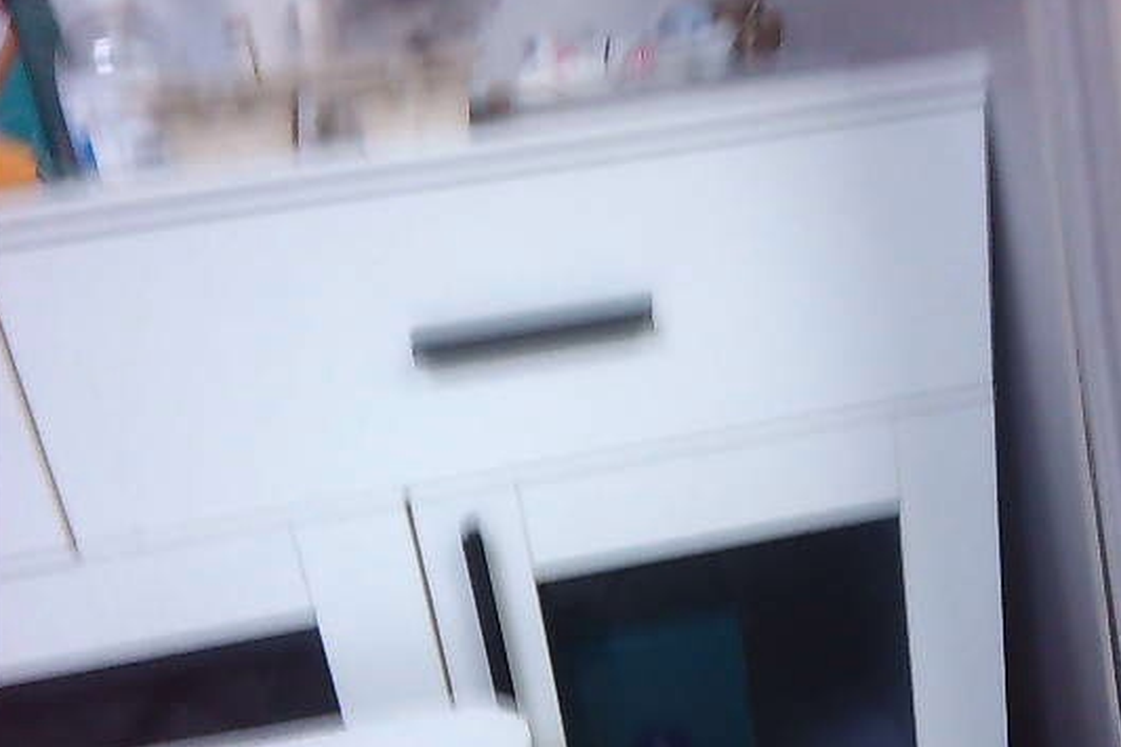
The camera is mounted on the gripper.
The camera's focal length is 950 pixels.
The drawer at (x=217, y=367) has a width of 0.18 meters.
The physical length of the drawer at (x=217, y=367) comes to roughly 0.59 meters.
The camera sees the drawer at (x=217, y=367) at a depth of 0.57 meters.
